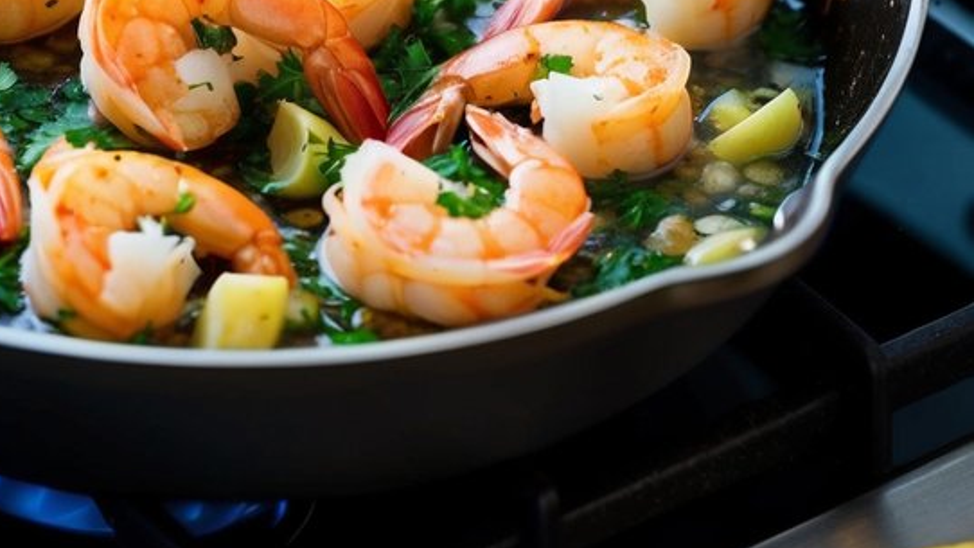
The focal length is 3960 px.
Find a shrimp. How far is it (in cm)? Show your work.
Location: (568, 96)
Endpoints: (398, 115), (689, 97)
Size in the image = √((689 − 398)² + (115 − 97)²) = 292 px
True size ≈ 5.3 cm
Depth = focal length × true size / size in the image = 3960 × 5.3 / 292 = 71.9 cm
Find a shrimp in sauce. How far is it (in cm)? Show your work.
Location: (205, 53)
Endpoints: (79, 35), (372, 63)
Size in the image = √((372 − 79)² + (63 − 35)²) = 294 px
True size ≈ 5.3 cm
Depth = focal length × true size / size in the image = 3960 × 5.3 / 294 = 71.4 cm
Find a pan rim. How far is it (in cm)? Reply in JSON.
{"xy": [254, 360], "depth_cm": 61.1}
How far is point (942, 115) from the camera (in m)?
0.79
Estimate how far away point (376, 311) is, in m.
0.68
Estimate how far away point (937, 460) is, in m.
0.70
